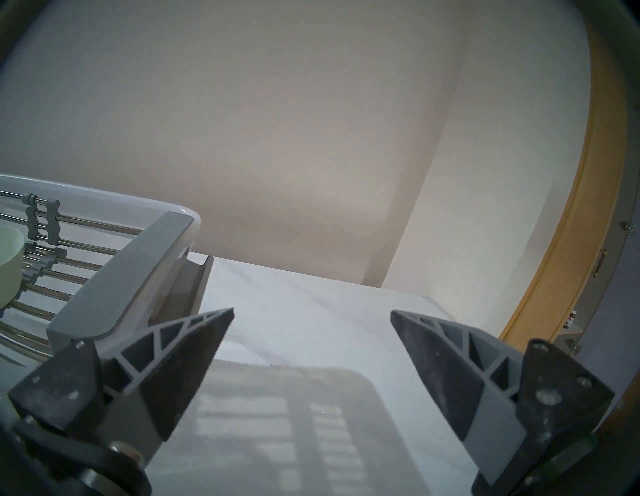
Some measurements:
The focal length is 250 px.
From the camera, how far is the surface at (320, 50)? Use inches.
Looks like 30.5 inches.
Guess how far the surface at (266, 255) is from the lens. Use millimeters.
About 1031 millimeters.
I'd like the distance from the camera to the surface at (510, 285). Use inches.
24.5 inches or so.
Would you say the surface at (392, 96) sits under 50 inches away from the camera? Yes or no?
yes
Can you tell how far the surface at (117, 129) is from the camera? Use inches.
Roughly 29.2 inches.
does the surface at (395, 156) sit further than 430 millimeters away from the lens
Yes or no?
yes
